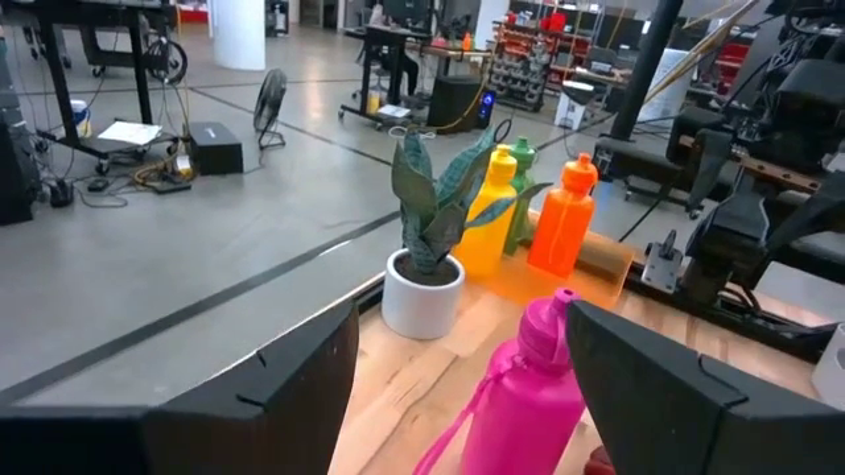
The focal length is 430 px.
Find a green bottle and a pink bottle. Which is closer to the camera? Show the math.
Green bottle: at (523, 152), depth ~ 64.9 cm
Pink bottle: at (523, 408), depth ~ 28.1 cm
Comparison: 28.1 < 64.9
Closer to the camera: pink bottle
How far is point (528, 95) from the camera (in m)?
5.543
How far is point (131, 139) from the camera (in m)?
2.825
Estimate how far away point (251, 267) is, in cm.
205.3
